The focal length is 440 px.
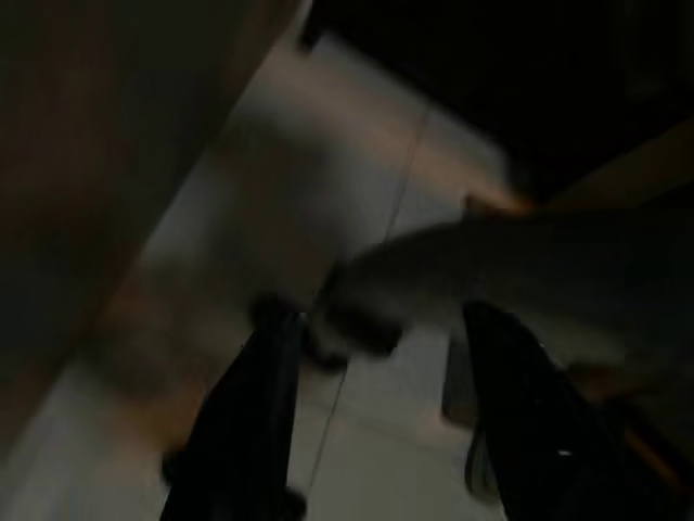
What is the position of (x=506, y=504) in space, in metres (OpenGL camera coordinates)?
(0.030, -0.049, -0.085)

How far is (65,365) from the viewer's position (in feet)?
1.967

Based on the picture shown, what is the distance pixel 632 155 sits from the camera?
0.928 m

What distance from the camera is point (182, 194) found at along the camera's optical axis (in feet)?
2.575

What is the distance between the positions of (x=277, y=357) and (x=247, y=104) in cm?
91.3

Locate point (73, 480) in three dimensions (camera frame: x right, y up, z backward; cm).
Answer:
(-36.1, -29.2, -56.4)

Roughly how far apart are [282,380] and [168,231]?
2.369 ft

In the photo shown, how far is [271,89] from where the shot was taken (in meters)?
0.949

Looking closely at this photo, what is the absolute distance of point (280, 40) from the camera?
0.957 m

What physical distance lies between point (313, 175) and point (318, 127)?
0.122m

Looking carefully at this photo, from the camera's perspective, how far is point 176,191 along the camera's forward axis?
2.499ft

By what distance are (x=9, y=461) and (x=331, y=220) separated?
2.036 ft

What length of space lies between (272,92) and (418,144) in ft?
1.156

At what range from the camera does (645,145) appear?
90.0 cm

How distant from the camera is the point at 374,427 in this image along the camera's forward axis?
2.563 feet

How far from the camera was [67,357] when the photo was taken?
23.42 inches

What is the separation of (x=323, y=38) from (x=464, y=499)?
3.250 feet

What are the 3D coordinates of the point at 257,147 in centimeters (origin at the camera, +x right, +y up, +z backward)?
(-18.9, 21.9, -88.5)
